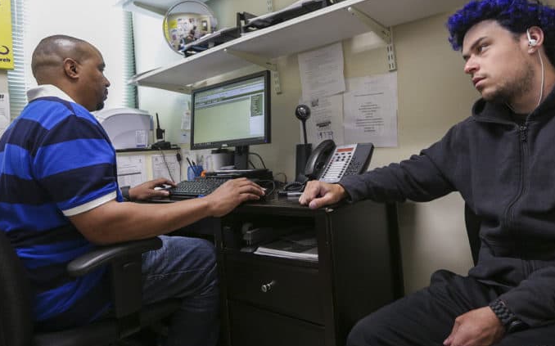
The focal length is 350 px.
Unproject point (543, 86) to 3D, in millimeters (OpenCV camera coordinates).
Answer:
(703, -232, 966)

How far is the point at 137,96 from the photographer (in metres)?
2.59

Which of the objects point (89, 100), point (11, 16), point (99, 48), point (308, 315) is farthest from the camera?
point (99, 48)

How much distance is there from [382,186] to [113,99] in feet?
6.77

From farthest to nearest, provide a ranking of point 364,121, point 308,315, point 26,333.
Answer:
point 364,121, point 308,315, point 26,333

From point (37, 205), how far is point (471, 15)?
1322 millimetres

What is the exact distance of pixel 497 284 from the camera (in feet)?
3.10

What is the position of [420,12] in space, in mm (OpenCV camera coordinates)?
(537, -608, 1346)

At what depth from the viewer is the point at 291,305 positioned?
1.12 meters

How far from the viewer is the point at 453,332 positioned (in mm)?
828

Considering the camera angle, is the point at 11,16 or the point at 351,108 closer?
the point at 351,108

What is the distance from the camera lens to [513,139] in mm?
963

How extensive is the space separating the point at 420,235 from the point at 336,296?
0.60m

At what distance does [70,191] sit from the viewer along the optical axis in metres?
0.89

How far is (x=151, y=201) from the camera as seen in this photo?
1.51 metres

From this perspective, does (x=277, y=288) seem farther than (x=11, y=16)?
No

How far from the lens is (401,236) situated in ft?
4.94

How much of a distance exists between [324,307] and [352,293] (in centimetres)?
13

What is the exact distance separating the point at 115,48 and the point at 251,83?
1439mm

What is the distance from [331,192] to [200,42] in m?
1.02

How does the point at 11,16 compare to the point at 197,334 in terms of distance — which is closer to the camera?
the point at 197,334

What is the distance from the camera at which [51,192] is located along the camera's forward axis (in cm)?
91

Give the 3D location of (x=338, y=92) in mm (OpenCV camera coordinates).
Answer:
(275, -368, 1620)
